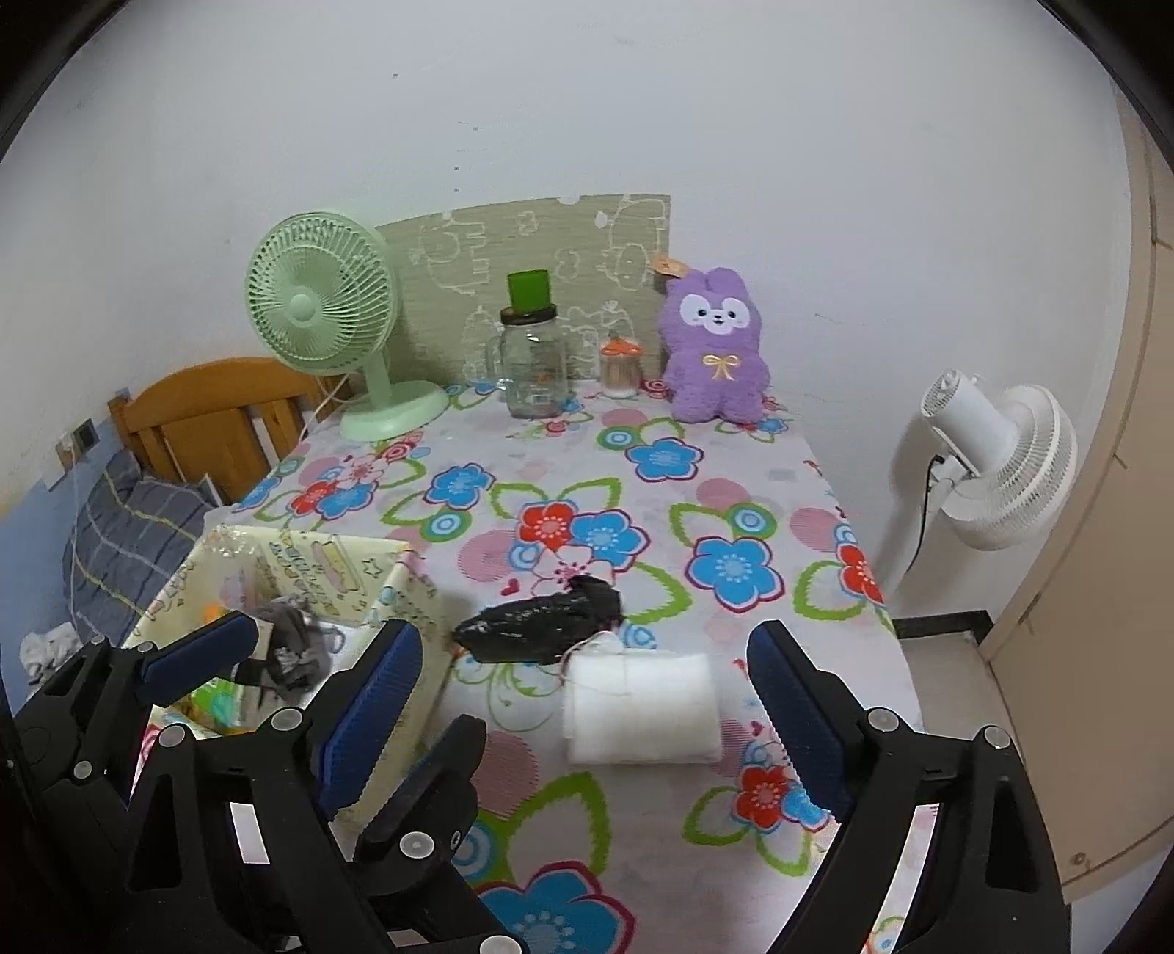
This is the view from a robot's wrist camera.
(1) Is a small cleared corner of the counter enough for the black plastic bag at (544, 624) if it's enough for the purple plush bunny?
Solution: yes
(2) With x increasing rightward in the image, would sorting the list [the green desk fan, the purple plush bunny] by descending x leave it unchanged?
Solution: no
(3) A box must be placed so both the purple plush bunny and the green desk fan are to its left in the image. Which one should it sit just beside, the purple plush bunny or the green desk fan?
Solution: the purple plush bunny
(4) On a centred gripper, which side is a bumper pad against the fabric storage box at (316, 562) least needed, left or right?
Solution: right
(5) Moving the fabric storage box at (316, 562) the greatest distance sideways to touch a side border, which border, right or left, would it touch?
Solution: right
